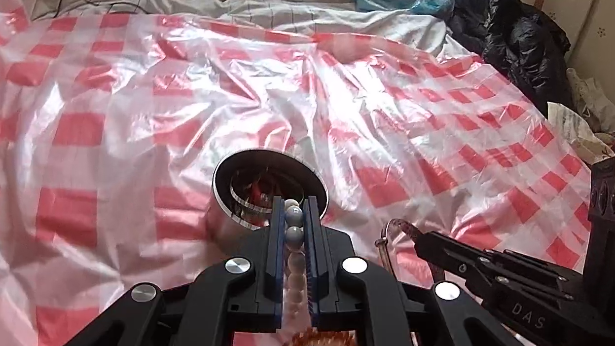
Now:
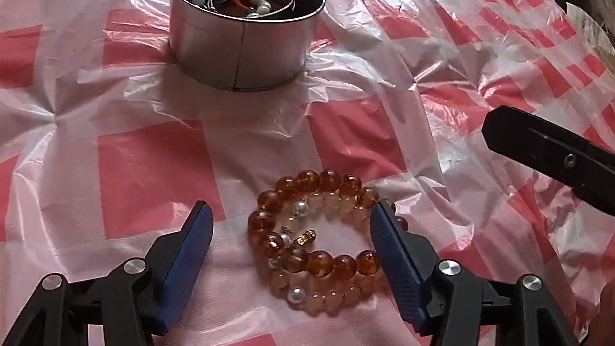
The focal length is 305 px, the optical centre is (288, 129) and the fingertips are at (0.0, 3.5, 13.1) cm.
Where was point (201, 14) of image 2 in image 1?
[239, 224]
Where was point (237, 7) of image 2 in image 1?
[258, 196]
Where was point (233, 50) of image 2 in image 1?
[260, 245]
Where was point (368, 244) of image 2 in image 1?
out of view
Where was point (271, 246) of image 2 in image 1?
out of view
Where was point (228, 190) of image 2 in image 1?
[261, 341]
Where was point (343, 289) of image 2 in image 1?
out of view
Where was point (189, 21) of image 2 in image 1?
[226, 221]
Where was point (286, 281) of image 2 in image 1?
out of view
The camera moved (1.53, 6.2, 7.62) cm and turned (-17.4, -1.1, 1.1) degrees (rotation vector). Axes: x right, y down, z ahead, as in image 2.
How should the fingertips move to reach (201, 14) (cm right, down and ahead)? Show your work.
In image 1: (239, 224)
Lens distortion: too large to triangulate
Depth ≈ 14.3 cm
Right of the camera ≈ -4.5 cm
Down from the camera ≈ -5.9 cm
From the fingertips = (right, down, depth) - fingertips = (-4.5, -5.9, 14.3) - (0.0, 3.5, 13.1) = (-4.5, -9.4, 1.2) cm
Would the fingertips close on that exact spot? no
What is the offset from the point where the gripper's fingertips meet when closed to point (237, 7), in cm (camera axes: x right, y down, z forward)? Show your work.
In image 1: (258, 196)
Lens distortion: too large to triangulate
Depth ≈ 19.7 cm
Right of the camera ≈ -3.6 cm
Down from the camera ≈ -8.5 cm
From the fingertips = (right, down, depth) - fingertips = (-3.6, -8.5, 19.7) - (0.0, 3.5, 13.1) = (-3.6, -12.0, 6.6) cm
Would the fingertips close on that exact spot? no
